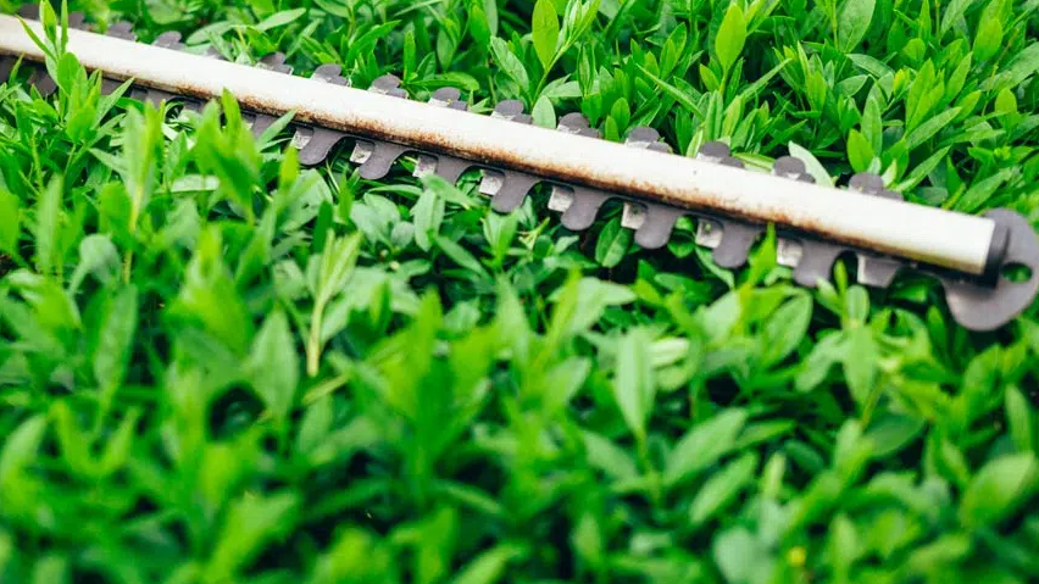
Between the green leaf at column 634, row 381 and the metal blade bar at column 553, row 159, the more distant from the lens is the metal blade bar.
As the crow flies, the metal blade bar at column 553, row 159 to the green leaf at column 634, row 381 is 12 cm.
